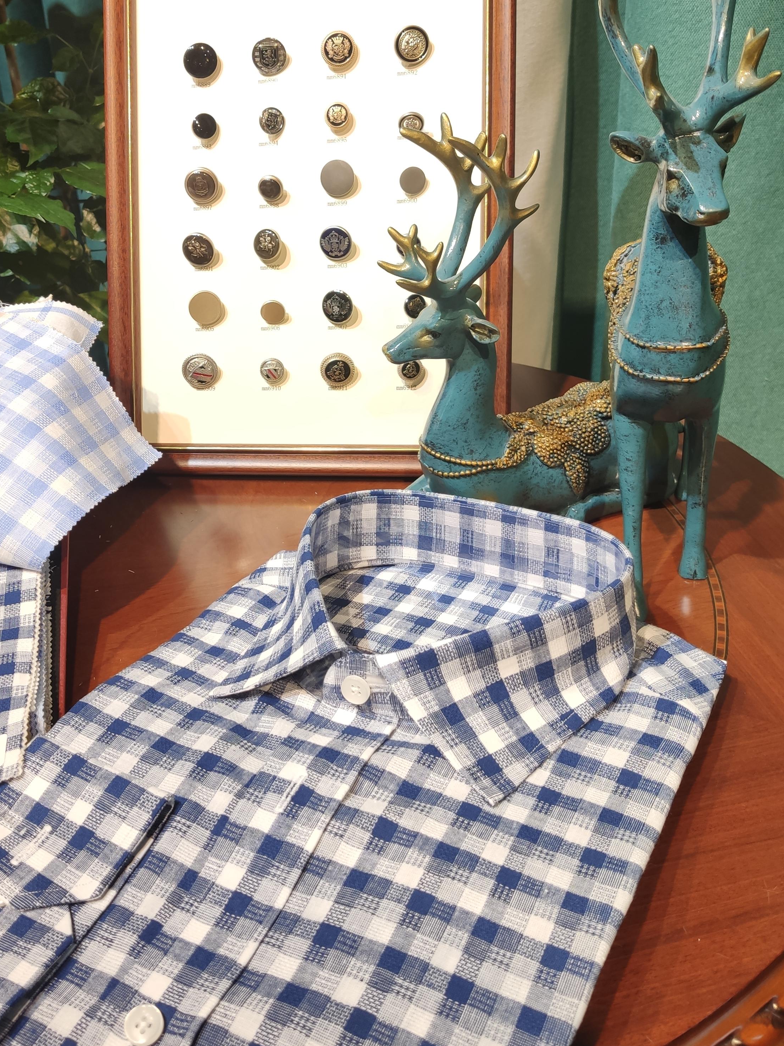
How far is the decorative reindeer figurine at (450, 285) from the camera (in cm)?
56.9
